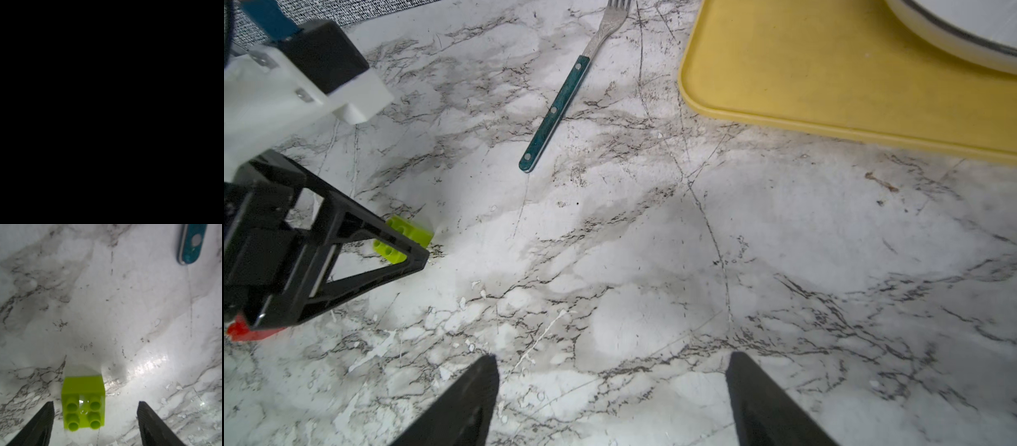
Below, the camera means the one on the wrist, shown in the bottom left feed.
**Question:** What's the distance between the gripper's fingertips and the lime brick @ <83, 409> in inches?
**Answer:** 0.6

